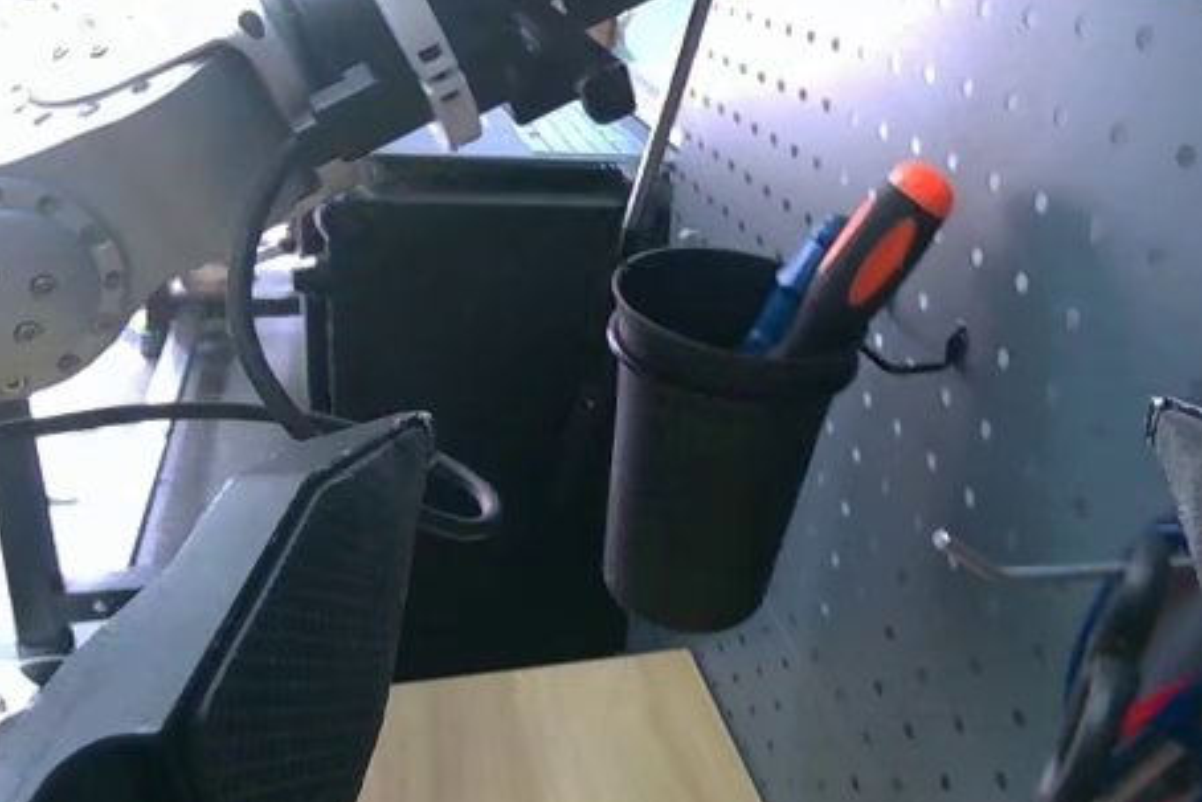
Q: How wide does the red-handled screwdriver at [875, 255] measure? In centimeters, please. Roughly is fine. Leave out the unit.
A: 2
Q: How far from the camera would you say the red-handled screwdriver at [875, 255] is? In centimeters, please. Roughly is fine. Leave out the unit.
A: 31
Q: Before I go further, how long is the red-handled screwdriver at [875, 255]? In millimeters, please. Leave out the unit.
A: 68
